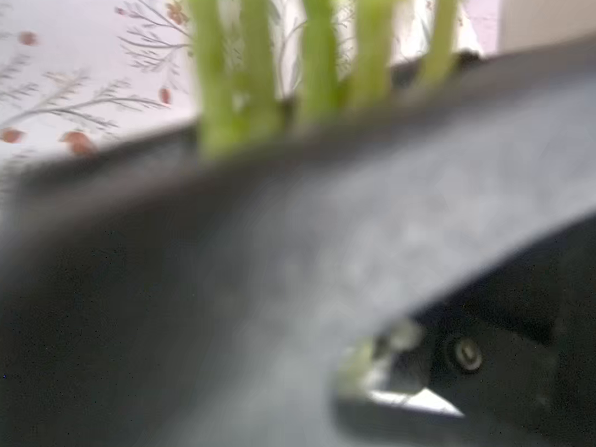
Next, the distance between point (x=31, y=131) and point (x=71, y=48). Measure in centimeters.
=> approx 4 centimeters
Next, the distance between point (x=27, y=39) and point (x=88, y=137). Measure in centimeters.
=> approx 4 centimeters
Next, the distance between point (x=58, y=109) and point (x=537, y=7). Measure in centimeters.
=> approx 17 centimeters
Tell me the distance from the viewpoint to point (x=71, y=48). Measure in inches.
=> 7 inches, roughly.
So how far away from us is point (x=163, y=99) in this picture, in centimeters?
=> Its depth is about 19 centimeters.
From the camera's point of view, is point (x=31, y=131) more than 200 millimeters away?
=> No.
